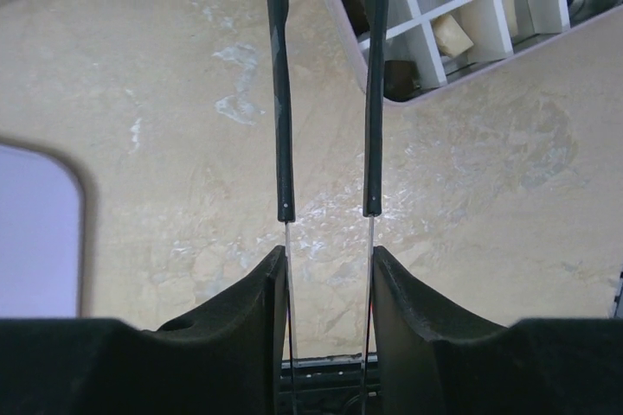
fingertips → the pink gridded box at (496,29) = 0.19 m
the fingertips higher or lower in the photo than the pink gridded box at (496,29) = lower
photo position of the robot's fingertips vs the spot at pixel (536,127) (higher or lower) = lower
